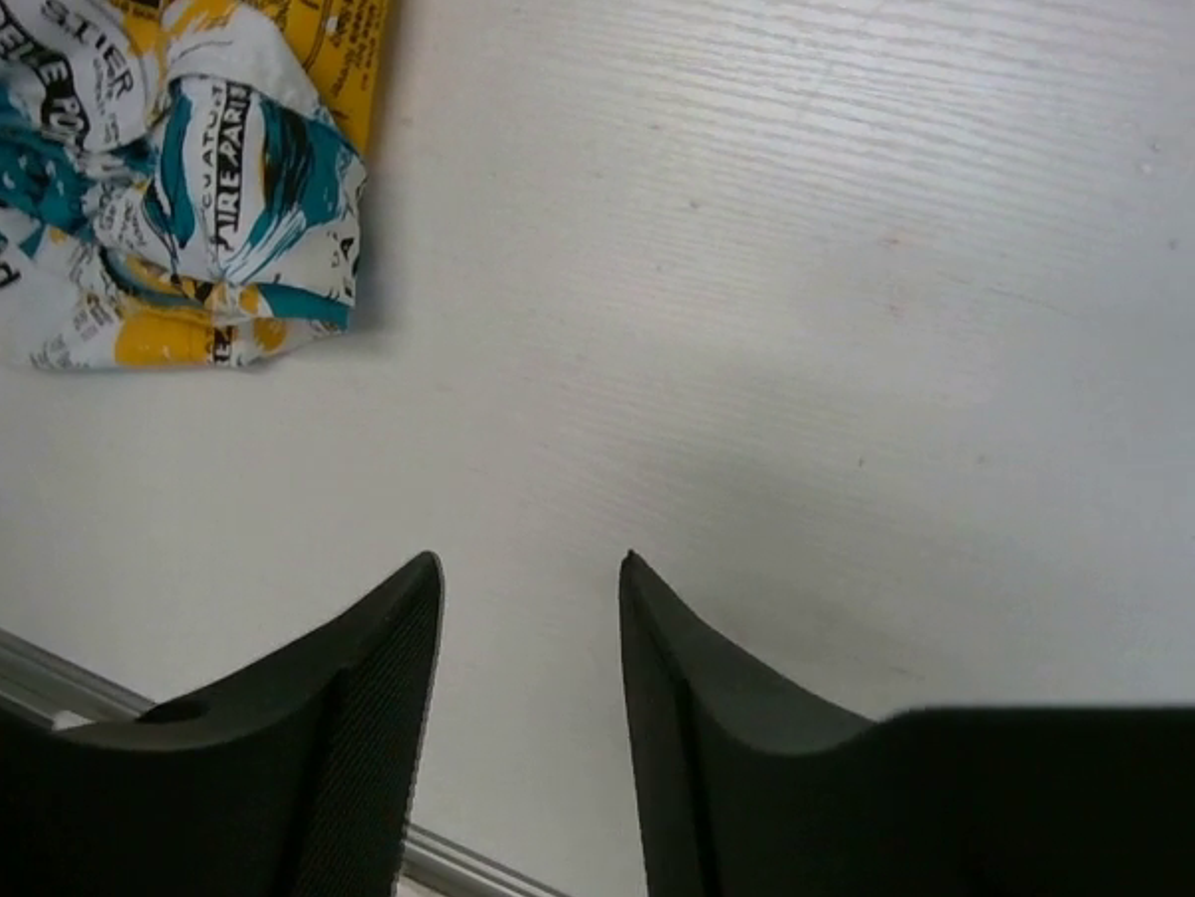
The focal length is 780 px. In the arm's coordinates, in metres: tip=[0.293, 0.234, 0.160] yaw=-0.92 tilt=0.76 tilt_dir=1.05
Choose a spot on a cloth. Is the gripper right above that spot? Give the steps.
Cloth: pixel (155, 175)
Spot straight below the gripper: (683, 455)
Error right in the image ≈ -0.173 m
Error up in the image ≈ 0.096 m
Image right, in the arm's axes = (cos(yaw), sin(yaw)) = (cos(-0.92), sin(-0.92)) = (0.606, -0.796)
Image up, in the arm's axes = (-sin(yaw), cos(yaw)) = (0.796, 0.606)
Move = error right × image right + error up × image up = -0.173 × (0.606, -0.796) + 0.096 × (0.796, 0.606) = (-0.028, 0.196) m
New position = tip + move = (0.293, 0.234) + (-0.028, 0.196) = (0.265, 0.430) m
Length of the move = √((-0.028)² + 0.196²) = 0.198 m
Lined up (within 0.02 m)? 0.198 ≥ 0.02, so no
